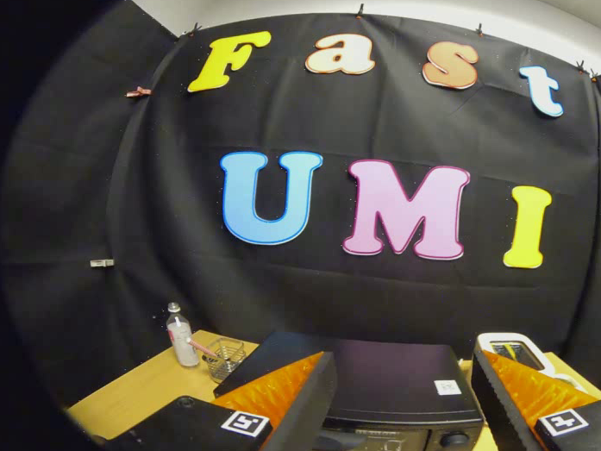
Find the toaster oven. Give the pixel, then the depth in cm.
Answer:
(395, 404), 24.3 cm

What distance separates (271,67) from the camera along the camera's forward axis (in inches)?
34.45

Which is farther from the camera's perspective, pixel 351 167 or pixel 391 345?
pixel 351 167

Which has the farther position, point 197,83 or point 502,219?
point 197,83

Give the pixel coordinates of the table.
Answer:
(135,402)

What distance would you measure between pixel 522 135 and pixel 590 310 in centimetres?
81.8

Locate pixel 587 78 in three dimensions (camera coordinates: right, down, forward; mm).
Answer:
(1191, -865, 606)

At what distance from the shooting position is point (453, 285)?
2.396 feet

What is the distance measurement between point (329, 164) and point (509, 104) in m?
0.685

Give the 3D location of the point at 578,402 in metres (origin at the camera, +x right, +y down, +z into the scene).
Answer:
(0.088, 0.074, 0.042)

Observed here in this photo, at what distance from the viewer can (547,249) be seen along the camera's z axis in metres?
0.663

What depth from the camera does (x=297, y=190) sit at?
83.6cm

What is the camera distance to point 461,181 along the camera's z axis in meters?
0.737

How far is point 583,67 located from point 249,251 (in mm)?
1732

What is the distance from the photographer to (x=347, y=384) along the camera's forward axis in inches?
12.00

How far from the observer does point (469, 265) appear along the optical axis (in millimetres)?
722

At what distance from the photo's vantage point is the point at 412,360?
35.2cm

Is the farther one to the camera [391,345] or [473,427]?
[391,345]

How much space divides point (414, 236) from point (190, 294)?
76.4 cm
